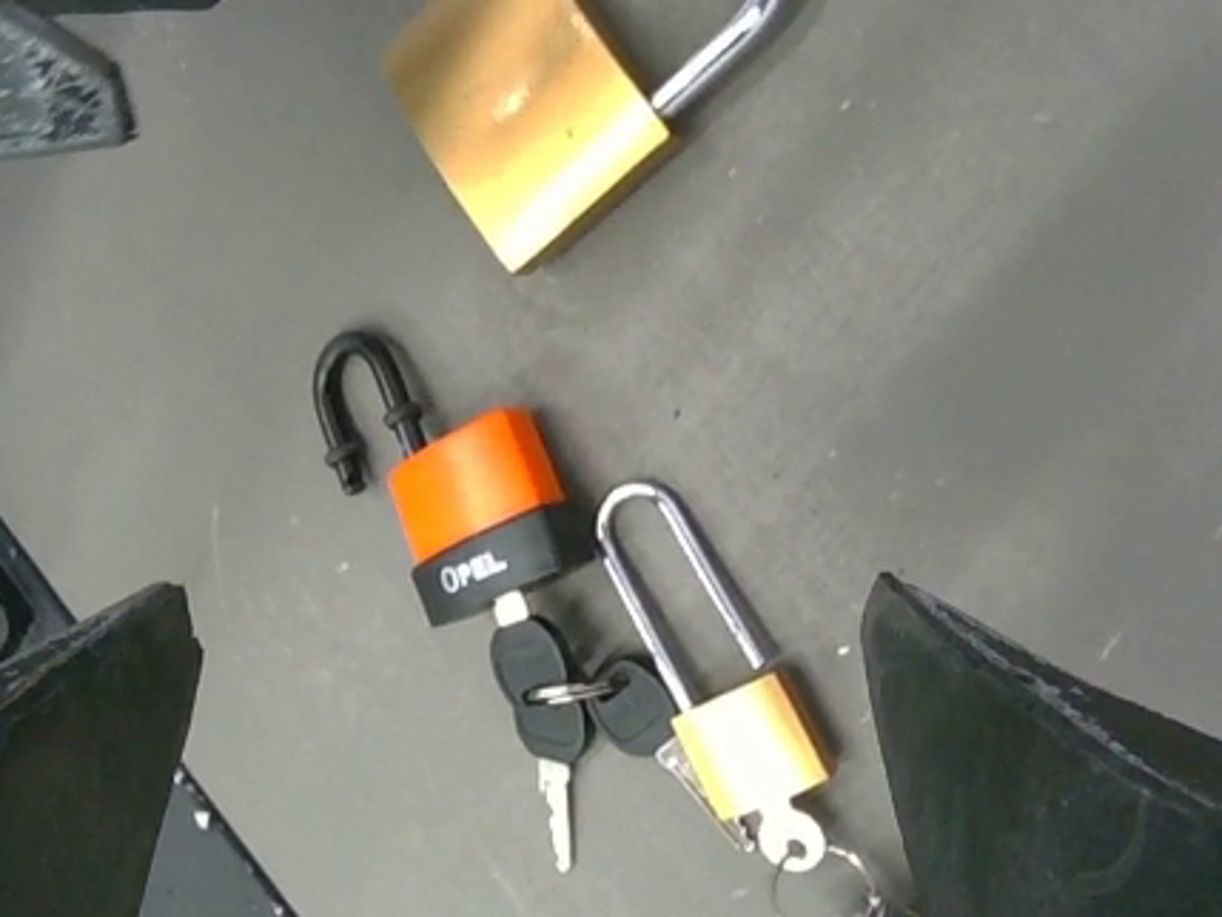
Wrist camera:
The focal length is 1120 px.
At full length, the smaller padlock near (753, 756) measures close to 0.097 metres.
The actual distance between the bigger padlock near (525, 109) and the smaller padlock near (753, 756) is close to 0.154 metres.
